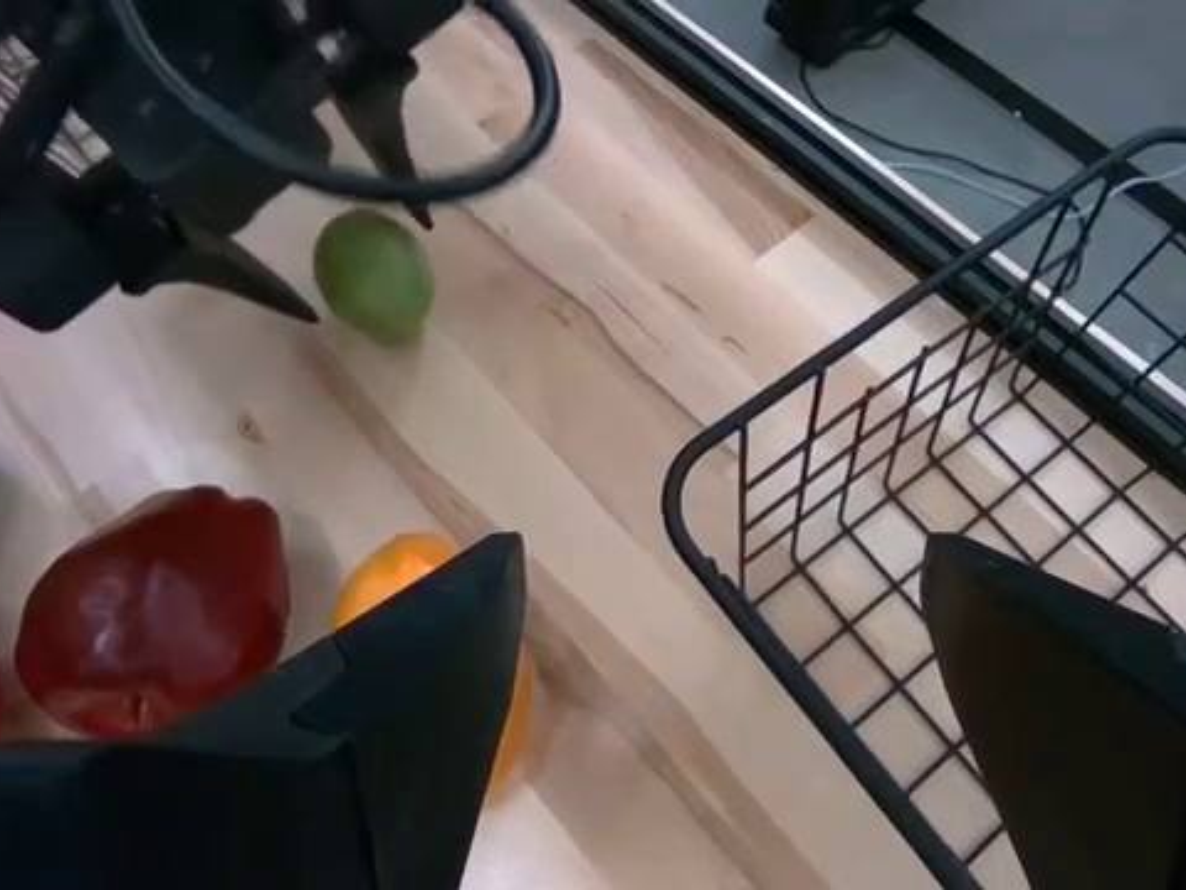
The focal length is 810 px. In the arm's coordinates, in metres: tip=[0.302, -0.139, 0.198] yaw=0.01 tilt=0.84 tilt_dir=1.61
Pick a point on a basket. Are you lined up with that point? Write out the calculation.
Basket: pixel (1068, 522)
Going straight down, the gripper lands at: (716, 750)
Offset right in the picture ≈ 0.146 m
Offset up in the picture ≈ 0.088 m
Picture right, in the arm's axes = (cos(yaw), sin(yaw)) = (cos(0.01), sin(0.01)) = (1.000, 0.010)
Picture up, in the arm's axes = (-sin(yaw), cos(yaw)) = (-0.010, 1.000)
Move = offset right × picture right + offset up × picture up = 0.146 × (1.000, 0.010) + 0.088 × (-0.010, 1.000) = (0.145, 0.089) m
Target = tip + move = (0.302, -0.139) + (0.145, 0.089) = (0.447, -0.050) m
Distance to move = √(0.145² + 0.089²) = 0.170 m
Lined up (within 0.02 m)? 0.170 ≥ 0.02, so no
